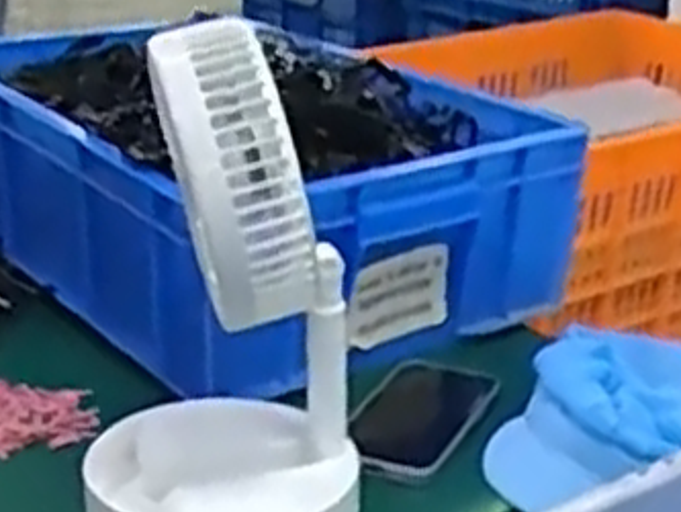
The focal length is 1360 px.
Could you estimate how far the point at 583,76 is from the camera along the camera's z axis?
1.71m

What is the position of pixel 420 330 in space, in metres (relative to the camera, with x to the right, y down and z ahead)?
(0.056, 0.053, 0.960)

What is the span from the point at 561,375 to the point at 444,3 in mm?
1191

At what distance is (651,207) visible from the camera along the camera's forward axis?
4.412ft

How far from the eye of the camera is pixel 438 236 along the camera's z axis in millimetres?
924

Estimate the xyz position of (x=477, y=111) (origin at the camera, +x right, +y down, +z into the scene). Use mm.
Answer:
(102, -108, 1040)

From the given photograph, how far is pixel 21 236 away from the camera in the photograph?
1.04m

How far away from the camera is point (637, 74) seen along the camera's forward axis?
1.73 meters

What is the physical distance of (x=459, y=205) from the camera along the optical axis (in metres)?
0.92

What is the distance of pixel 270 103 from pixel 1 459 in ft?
1.02

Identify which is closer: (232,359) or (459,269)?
(232,359)

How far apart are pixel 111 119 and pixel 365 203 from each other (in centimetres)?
19.3

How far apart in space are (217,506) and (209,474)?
0.03 meters

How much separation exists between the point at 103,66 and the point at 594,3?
2.985ft

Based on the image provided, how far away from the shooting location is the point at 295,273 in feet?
2.19

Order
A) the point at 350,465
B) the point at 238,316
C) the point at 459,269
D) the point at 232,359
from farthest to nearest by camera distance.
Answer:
the point at 459,269, the point at 232,359, the point at 350,465, the point at 238,316

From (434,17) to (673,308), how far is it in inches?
27.12

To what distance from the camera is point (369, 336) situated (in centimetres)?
93.2

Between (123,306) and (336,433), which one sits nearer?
(336,433)

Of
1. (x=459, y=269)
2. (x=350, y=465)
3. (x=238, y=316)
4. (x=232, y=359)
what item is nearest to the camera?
(x=238, y=316)

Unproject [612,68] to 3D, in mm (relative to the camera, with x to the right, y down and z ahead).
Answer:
(336, -231, 1736)

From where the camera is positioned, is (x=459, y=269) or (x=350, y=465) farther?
(x=459, y=269)

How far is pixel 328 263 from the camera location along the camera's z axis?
0.71 metres
